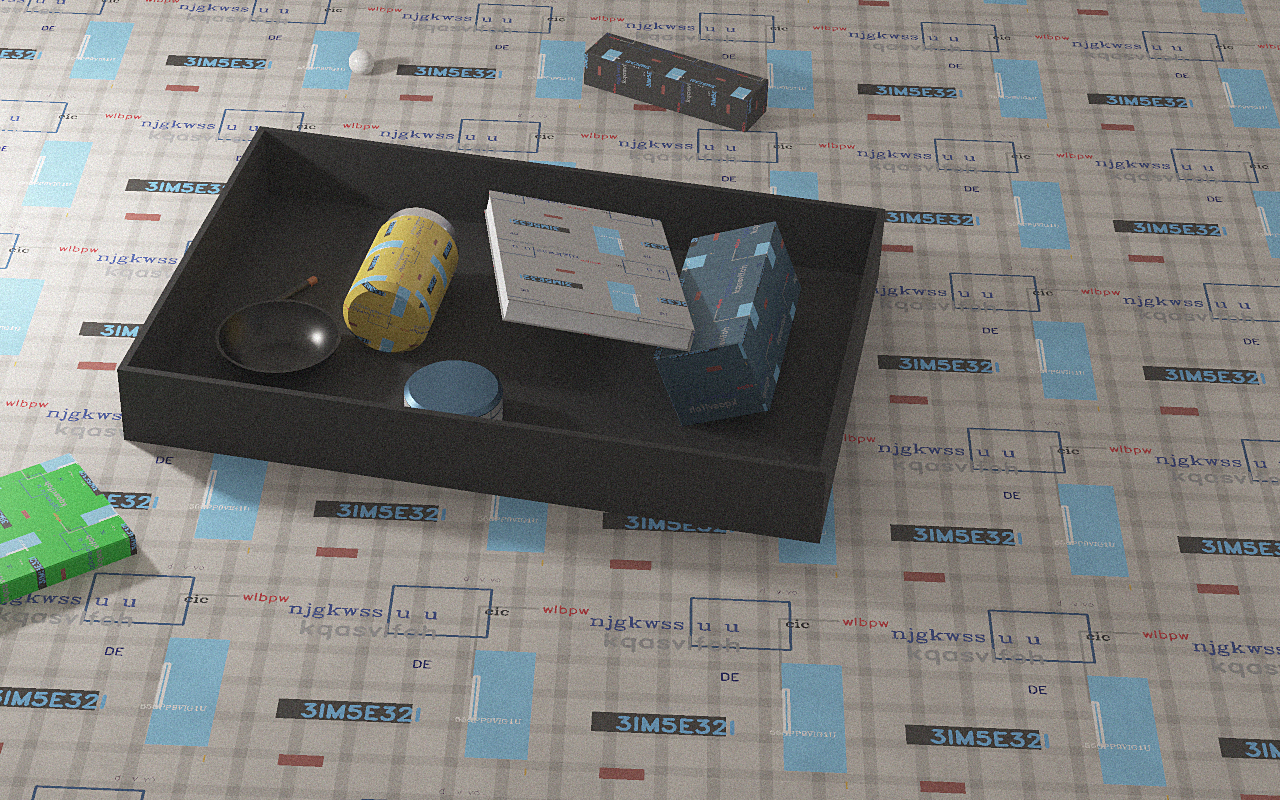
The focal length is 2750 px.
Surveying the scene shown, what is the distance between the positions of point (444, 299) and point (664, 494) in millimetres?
366

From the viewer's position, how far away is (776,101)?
283.0 cm

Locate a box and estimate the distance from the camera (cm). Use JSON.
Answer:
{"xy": [732, 325], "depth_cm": 234.4}

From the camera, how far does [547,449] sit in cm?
226.4

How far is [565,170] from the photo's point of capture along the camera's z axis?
2.572m

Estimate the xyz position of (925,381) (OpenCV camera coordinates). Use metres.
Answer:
(0.255, -0.017, 2.452)

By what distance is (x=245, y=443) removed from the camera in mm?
2323

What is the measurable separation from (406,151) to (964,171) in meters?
0.561

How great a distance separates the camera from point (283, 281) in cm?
253.8

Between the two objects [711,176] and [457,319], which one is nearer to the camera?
[457,319]

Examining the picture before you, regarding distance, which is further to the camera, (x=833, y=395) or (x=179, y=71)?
(x=179, y=71)

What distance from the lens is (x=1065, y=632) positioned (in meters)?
2.191

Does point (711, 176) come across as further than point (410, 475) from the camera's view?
Yes

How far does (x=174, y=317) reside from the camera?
2416 millimetres

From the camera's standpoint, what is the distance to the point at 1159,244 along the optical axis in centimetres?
264.1

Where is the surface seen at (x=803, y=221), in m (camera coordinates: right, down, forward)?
(0.152, -0.166, 2.555)

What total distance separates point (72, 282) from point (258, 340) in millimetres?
205

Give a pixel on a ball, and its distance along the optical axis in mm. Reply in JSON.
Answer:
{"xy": [361, 61], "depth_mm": 2826}

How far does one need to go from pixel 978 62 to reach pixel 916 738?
1.034 metres
